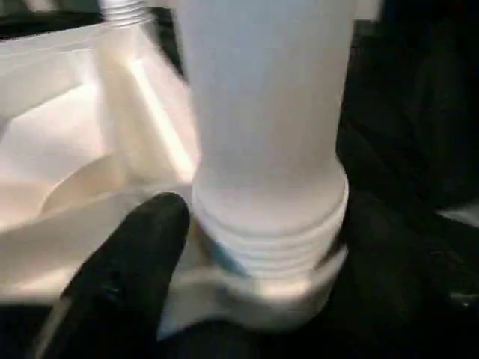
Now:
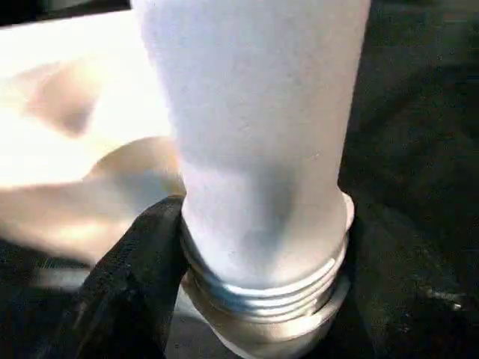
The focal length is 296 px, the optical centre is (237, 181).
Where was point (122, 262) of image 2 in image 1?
on the gripper
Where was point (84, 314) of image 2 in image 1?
on the gripper
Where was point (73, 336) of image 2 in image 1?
on the gripper
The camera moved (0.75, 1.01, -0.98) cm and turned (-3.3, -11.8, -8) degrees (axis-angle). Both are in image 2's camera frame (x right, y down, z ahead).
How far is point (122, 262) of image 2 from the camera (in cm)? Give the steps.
In image 1: it moves with the camera, so can't triangulate
Estimated depth ≈ 6.6 cm
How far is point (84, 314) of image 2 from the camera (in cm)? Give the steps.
In image 1: it moves with the camera, so can't triangulate
Estimated depth ≈ 5.5 cm
